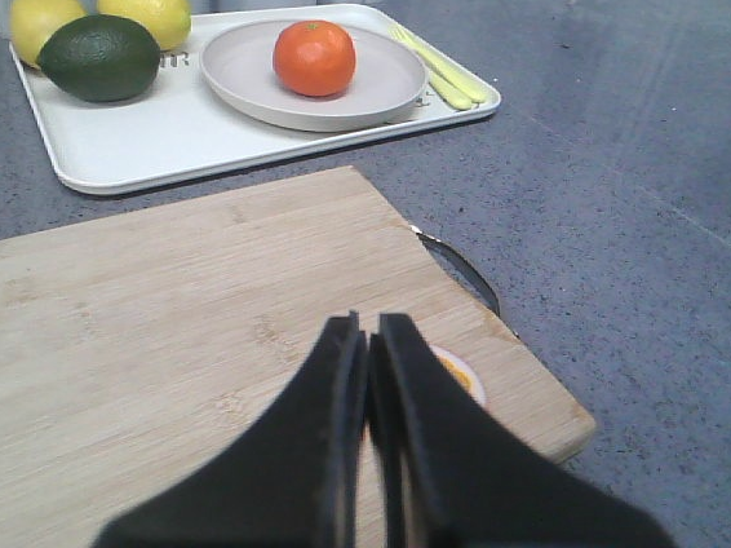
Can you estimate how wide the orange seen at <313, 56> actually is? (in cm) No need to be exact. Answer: The real width of the orange seen at <313, 56> is roughly 7 centimetres.
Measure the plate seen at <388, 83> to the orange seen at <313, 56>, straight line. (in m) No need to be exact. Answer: distance from the plate seen at <388, 83> to the orange seen at <313, 56> is roughly 0.10 metres
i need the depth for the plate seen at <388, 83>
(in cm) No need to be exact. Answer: In camera coordinates, the plate seen at <388, 83> has a depth of 60 centimetres.
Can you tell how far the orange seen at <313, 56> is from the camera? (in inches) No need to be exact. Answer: From the lens, the orange seen at <313, 56> is about 20 inches away.
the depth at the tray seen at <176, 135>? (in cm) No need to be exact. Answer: The camera sees the tray seen at <176, 135> at a depth of 49 centimetres.
